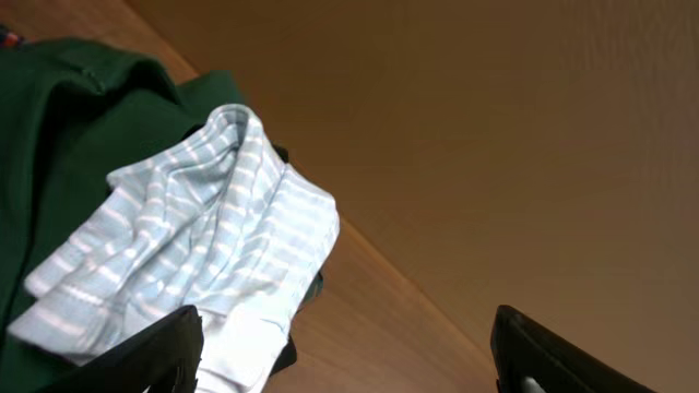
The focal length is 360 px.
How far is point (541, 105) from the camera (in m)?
0.297
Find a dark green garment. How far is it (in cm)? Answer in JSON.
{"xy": [95, 110], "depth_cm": 16.7}
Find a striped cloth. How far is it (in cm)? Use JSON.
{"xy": [208, 235], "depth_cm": 17.6}
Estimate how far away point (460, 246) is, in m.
0.450
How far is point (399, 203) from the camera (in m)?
0.425
